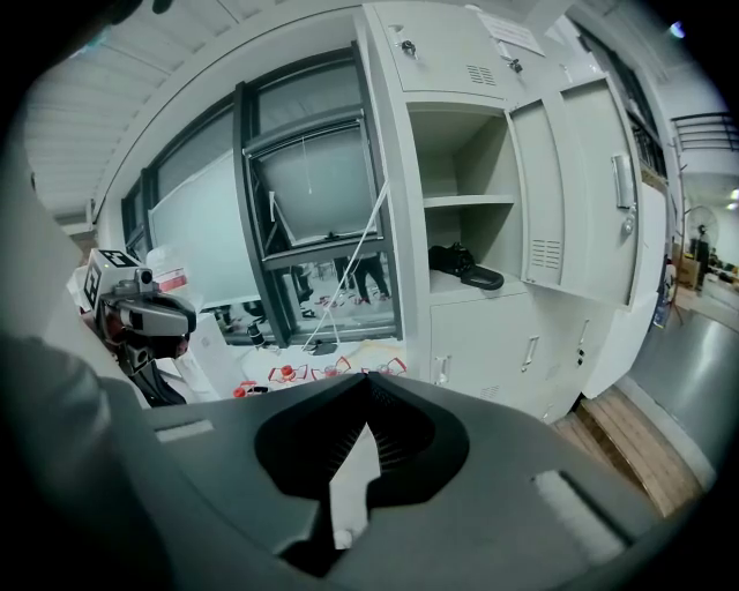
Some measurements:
I'd like to know the distance between the umbrella at pixel (464, 268) and the spot at (501, 279). Use mm. 127 millimetres
I'd like to know the distance between the spot at (252, 315) and the spot at (278, 176). Use mm. 1186 millimetres
I'd like to know the distance between the spot at (486, 188) and the spot at (430, 189). Use mm. 267 millimetres
I'd like to know the distance between the spot at (262, 225) and the spot at (240, 172). Use mm. 406 millimetres
What distance separates the umbrella at pixel (464, 268) from the camera in mm? 441 millimetres
The spot at (262, 225) vs the spot at (486, 188): how much deeper into the scene is the first in mm? 641 millimetres
